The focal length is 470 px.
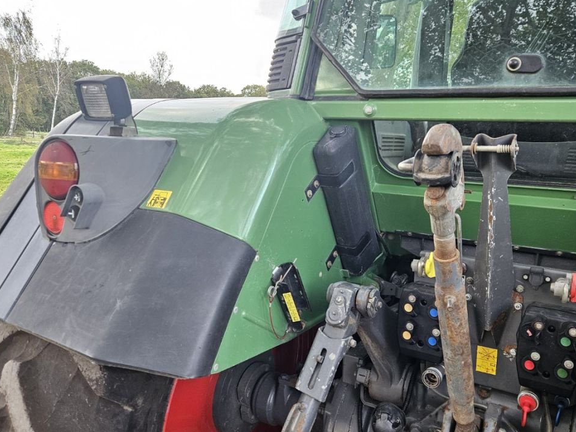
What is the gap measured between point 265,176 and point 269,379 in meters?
0.70

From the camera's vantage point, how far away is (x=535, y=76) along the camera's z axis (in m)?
1.40

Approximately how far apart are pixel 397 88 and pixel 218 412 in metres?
1.21

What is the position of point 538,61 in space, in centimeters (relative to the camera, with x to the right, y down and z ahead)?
(74, -46, 140)

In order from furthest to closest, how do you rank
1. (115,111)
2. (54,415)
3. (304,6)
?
(304,6)
(115,111)
(54,415)

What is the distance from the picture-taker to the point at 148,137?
148 centimetres

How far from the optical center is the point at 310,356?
52.7 inches

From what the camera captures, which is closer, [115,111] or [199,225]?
[199,225]

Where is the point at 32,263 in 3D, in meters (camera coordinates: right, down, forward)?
(-0.72, 0.13, 1.34)

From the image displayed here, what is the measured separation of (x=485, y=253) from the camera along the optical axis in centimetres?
124

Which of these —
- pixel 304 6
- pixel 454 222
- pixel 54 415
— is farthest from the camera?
pixel 304 6

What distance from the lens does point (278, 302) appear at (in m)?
1.36

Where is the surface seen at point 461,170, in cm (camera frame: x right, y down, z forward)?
(36, -9, 98)

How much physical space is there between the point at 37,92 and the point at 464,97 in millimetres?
27306

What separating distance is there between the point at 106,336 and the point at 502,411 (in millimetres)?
1225

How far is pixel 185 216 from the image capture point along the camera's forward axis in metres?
1.24

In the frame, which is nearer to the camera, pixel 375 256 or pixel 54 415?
pixel 54 415

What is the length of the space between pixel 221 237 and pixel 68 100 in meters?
28.1

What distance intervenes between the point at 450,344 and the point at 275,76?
3.94ft

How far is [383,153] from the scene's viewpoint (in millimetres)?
1756

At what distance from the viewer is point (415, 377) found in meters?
1.69

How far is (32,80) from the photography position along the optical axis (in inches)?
946
